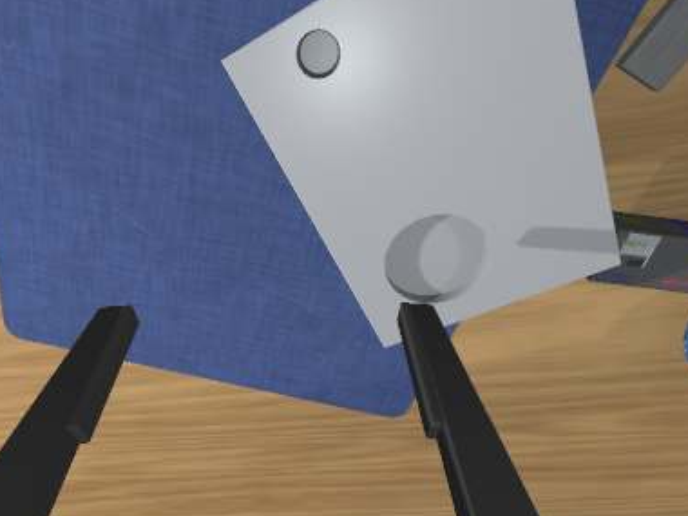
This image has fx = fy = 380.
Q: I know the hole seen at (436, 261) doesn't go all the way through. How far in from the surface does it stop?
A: approx. 0.5 cm
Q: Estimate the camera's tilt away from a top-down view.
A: approx. 30 degrees
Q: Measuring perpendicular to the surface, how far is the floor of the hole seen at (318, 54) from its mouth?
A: approx. 2.2 cm
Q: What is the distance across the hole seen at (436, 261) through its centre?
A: approx. 3.9 cm
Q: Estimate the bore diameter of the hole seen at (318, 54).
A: approx. 1.3 cm
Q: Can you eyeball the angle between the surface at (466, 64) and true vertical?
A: approx. 90 degrees
